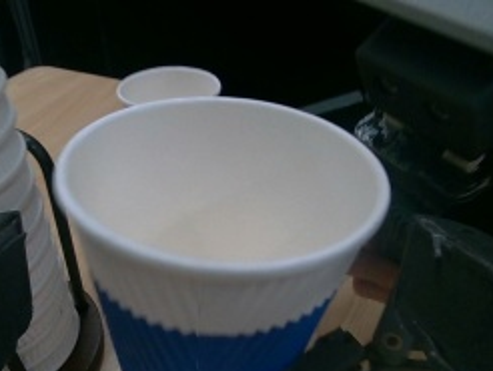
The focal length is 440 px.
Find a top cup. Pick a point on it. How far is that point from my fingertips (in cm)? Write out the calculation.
Where the fingertips would meet: at (224, 248), depth: about 11.2 cm
Top cup: at (155, 85), depth: about 35.9 cm
Forward = object depth - fingertip depth = 35.9 - 11.2 = 24.7 cm
Right of the fingertips: about -3.5 cm
Down from the fingertips: about -13.1 cm
Straight-line distance = sqrt(forward^2 + right^2 + down^2) = sqrt(24.7^2 + (-3.5)^2 + (-13.1)^2) = 28.2 cm
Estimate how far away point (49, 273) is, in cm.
21.5
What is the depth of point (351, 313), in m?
0.28
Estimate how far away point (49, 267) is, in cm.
21.4
